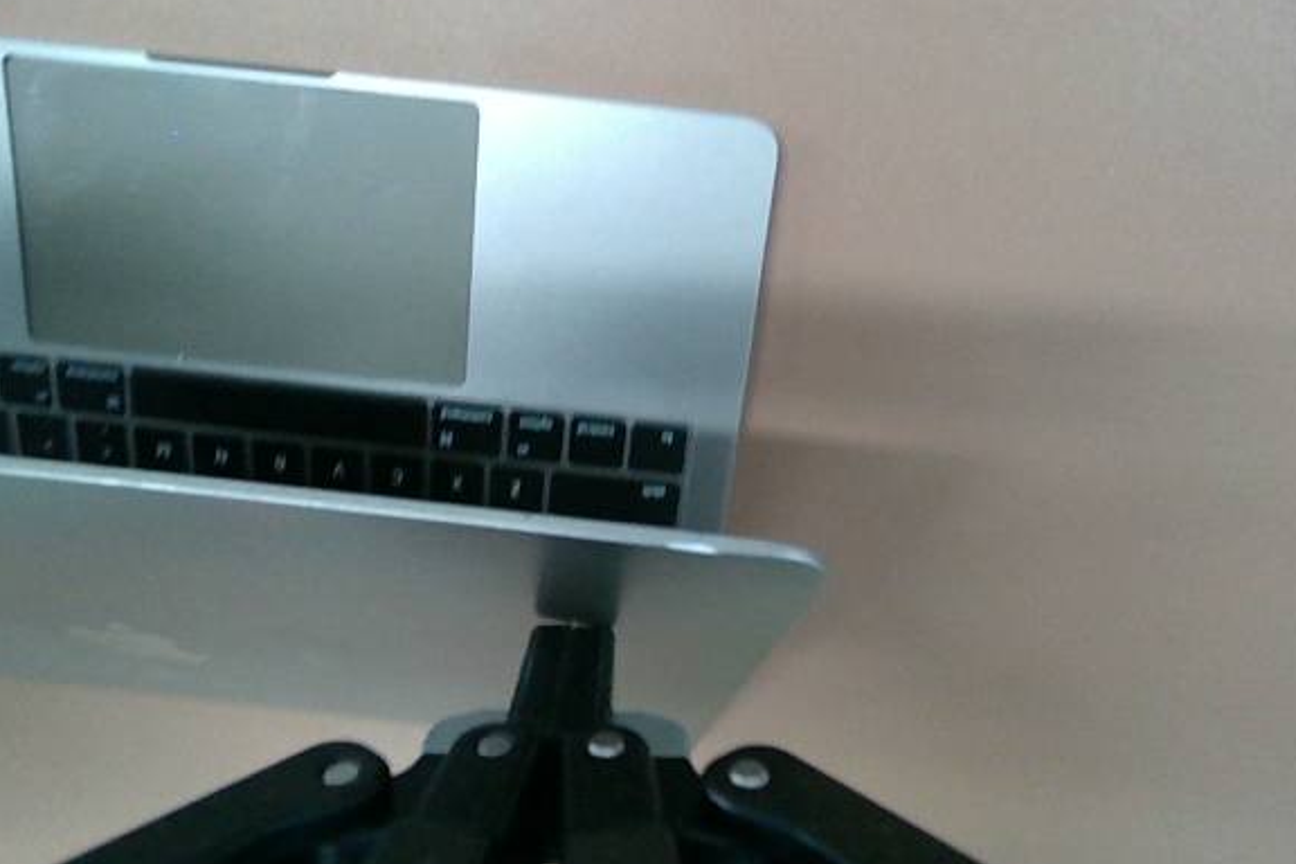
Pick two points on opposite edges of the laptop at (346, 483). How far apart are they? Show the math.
Physical span ≈ 17.6 cm
Opposite edges: (325, 703), (386, 78)
Span in pixels = √((386 − 325)² + (703 − 78)²) = 628 px
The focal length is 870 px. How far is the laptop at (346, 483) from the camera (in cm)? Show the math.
Depth = focal length × physical span ÷ span in pixels = 870 × 17.6 ÷ 628 = 24.4 cm
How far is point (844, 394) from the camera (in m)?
0.274
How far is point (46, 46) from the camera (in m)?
0.247
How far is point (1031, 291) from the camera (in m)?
0.264
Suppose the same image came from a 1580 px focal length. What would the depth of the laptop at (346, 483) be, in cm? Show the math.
Depth = focal length × physical span ÷ span in pixels = 1580 × 17.6 ÷ 628 = 44.3 cm
